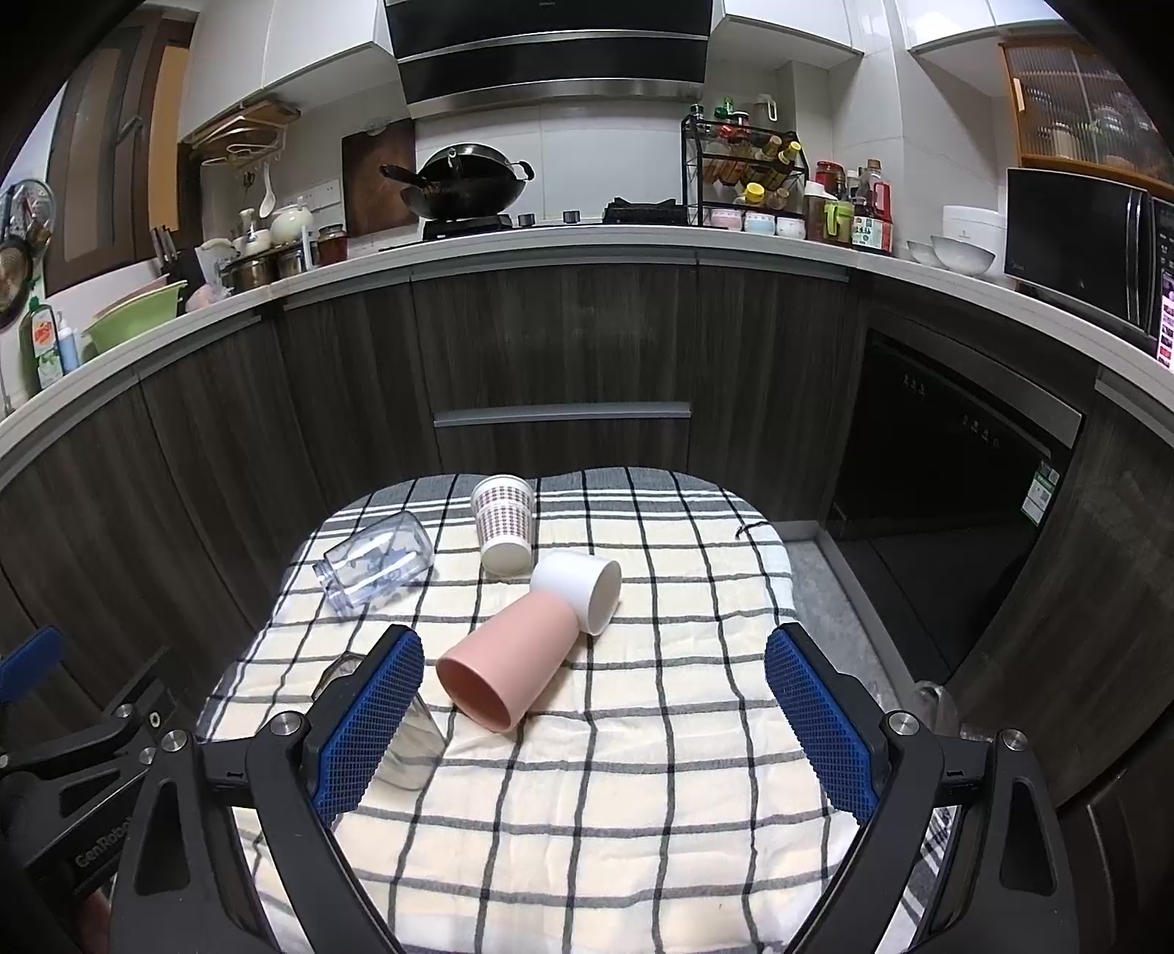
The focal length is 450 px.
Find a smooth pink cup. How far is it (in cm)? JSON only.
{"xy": [495, 674], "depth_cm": 28.4}
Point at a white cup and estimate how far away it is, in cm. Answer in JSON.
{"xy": [588, 581], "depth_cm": 36.6}
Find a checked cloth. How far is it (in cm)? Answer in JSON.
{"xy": [654, 809], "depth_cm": 25.6}
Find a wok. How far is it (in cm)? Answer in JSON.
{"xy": [467, 180], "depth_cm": 82.8}
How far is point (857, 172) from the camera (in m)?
0.847
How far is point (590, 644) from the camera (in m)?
0.389
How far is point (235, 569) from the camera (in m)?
0.730
